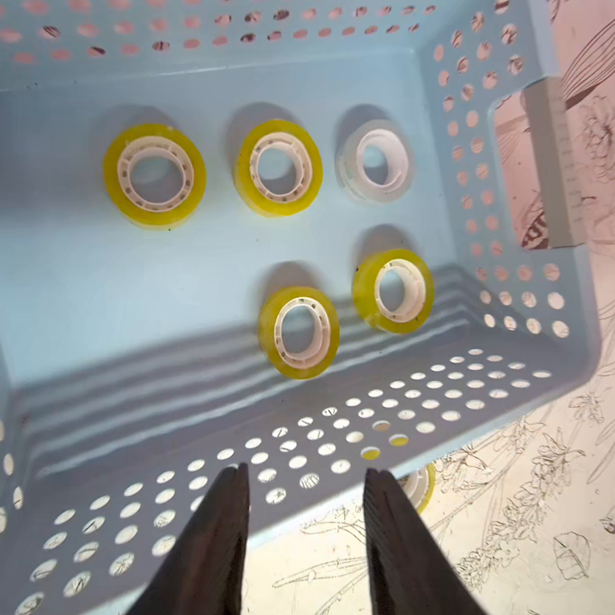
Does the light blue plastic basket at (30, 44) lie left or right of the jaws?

Left.

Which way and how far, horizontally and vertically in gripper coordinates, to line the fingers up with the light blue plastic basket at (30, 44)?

Left by 4.7in and up by 3.7in.

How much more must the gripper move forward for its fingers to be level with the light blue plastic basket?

5.0in.

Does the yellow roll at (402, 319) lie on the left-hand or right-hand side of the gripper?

Right.

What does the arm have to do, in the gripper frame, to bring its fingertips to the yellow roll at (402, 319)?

Right by 2.2in, down by 1.6in and forward by 5.3in.

